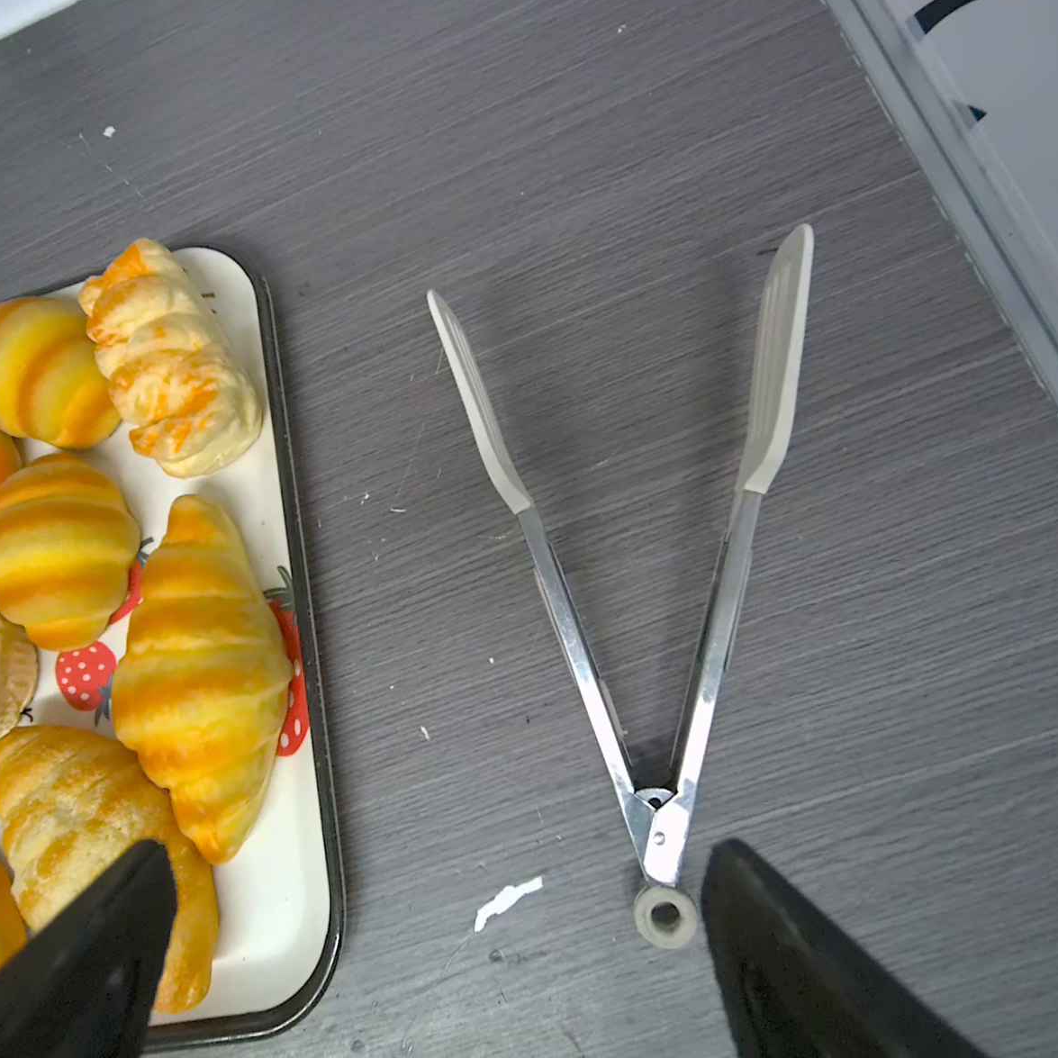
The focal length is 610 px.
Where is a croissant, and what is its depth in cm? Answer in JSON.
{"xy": [183, 392], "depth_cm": 27.7}
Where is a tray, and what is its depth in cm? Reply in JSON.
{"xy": [278, 887], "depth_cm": 26.8}
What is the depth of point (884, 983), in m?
0.060
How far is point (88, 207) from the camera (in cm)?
37.1
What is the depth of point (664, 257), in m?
0.298
